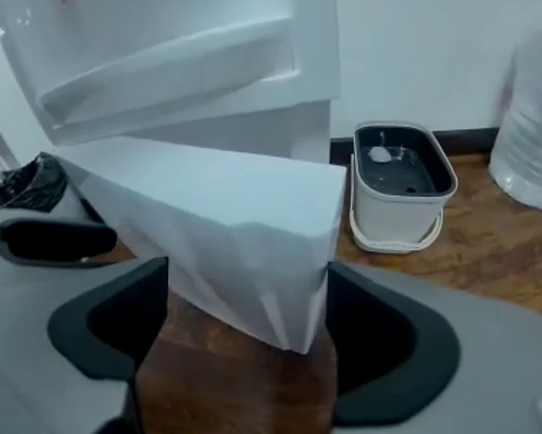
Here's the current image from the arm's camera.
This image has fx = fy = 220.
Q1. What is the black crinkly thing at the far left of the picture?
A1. A black plastic bag

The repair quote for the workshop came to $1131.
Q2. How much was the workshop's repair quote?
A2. The repair quote was $1131.

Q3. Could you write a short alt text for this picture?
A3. A gripper with dark fingertips reaches toward a white, open appliance-like object in a room, with a small container by the wall.

Q4. What distance separates pixel x=363, y=165 from the camera? I need it in m.
A4. 0.414 m

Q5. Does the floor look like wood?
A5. Yes, the floor has a brown wood-grain look.

